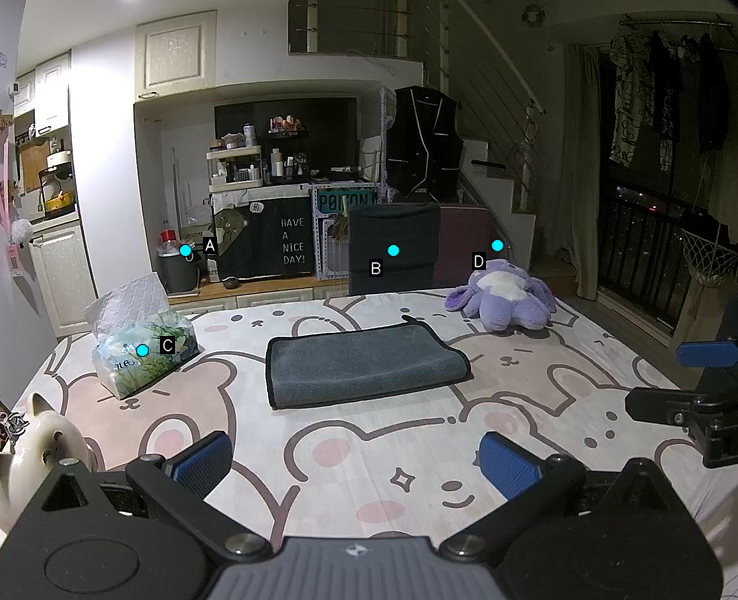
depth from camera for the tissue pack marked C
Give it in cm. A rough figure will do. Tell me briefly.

The depth is 50 centimeters.

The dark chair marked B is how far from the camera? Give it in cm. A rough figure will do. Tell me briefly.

It's about 147 centimeters away.

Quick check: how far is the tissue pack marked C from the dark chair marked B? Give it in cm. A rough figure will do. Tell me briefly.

approx 110 centimeters

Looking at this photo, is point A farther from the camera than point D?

No

